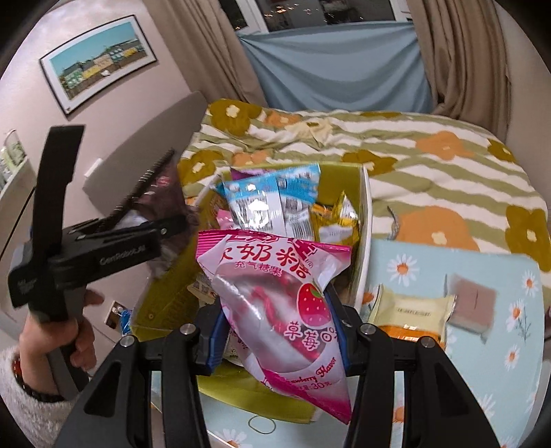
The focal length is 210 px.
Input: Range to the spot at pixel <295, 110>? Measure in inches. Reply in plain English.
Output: The range from the camera to the spot at pixel <295, 110> is 54.1 in.
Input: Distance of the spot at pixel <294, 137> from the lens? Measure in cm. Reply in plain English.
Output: From where the picture was taken, the spot at pixel <294, 137> is about 92.3 cm away.
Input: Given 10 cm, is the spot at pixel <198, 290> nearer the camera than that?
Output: no
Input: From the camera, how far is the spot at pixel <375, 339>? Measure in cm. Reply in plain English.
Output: The estimated depth of the spot at pixel <375, 339> from the camera is 6.8 cm.
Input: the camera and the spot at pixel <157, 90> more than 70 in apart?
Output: no
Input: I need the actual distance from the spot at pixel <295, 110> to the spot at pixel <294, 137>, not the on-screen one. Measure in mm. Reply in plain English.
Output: Measured point to point, the spot at pixel <295, 110> and the spot at pixel <294, 137> are 647 mm apart.
